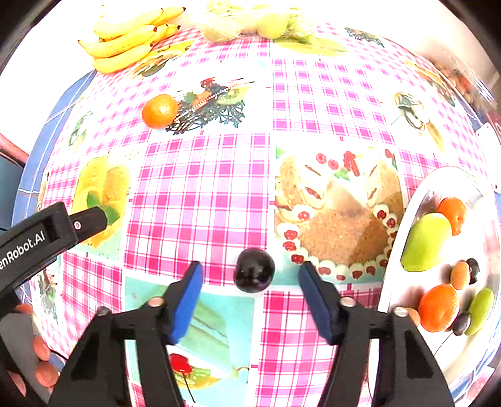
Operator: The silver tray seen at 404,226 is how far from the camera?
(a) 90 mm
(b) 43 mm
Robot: (a)
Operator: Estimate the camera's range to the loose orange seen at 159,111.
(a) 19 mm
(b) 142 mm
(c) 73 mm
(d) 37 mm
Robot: (b)
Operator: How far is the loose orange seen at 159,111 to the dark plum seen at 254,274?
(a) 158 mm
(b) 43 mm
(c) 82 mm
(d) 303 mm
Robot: (a)
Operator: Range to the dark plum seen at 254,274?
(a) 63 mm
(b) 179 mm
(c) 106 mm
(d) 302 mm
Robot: (c)
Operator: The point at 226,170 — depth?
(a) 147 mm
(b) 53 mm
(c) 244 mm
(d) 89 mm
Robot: (a)
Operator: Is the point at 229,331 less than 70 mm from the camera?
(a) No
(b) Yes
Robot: (a)
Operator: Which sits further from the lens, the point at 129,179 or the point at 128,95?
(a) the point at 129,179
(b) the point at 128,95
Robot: (b)
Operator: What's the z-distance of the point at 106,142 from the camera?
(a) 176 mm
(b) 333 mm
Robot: (a)
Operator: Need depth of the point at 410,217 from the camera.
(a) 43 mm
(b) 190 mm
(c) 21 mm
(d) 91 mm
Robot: (d)
